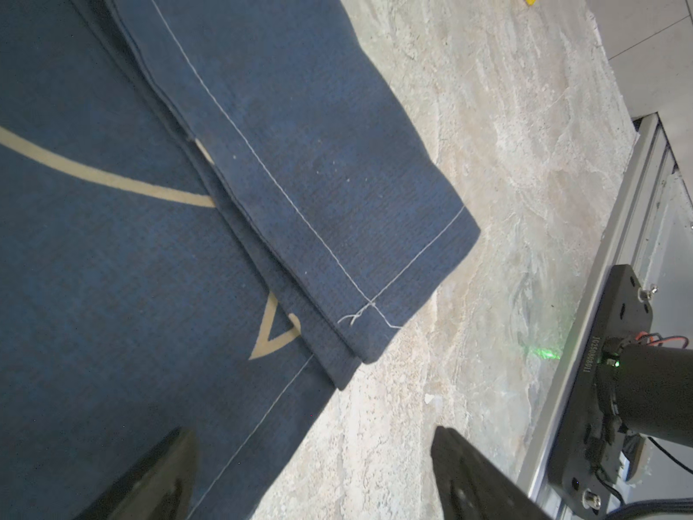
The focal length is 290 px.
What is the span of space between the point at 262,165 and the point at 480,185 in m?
0.148

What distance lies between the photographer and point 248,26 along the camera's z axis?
115mm

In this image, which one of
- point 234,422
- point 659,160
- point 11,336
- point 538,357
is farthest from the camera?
point 659,160

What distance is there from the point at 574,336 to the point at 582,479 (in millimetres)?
96

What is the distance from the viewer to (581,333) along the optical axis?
25.7 centimetres

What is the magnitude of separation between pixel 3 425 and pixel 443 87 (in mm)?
240

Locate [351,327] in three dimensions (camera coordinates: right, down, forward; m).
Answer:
(0.002, 0.028, 0.130)

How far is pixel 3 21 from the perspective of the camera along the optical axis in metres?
0.076

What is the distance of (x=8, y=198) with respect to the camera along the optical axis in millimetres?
75

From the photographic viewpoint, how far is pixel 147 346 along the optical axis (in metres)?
0.091

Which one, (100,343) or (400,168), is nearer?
(100,343)

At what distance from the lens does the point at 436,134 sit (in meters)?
0.180

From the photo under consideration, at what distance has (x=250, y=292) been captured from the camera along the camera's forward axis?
4.32 inches

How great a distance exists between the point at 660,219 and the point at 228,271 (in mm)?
484

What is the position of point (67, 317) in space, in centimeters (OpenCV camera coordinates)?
(-8.4, 1.6, 8.0)

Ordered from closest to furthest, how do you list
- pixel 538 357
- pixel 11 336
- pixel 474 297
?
pixel 11 336 → pixel 474 297 → pixel 538 357

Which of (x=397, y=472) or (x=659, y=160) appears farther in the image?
(x=659, y=160)

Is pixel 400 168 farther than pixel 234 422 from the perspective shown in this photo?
Yes

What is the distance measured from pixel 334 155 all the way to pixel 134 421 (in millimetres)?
121

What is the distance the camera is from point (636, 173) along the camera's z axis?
1.134 ft

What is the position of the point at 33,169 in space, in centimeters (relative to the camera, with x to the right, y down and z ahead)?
(-9.3, -2.5, 7.8)

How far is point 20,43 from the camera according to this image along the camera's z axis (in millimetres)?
78

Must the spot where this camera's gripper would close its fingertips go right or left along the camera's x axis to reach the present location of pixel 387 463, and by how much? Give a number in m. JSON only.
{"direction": "right", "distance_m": 0.028}

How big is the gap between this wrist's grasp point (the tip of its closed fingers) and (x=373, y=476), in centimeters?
6.4

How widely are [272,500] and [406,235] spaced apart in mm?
123

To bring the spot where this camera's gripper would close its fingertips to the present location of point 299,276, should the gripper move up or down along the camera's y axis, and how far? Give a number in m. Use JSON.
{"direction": "up", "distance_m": 0.045}

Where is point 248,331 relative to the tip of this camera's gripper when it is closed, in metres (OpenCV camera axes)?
(-0.029, -0.026, 0.014)
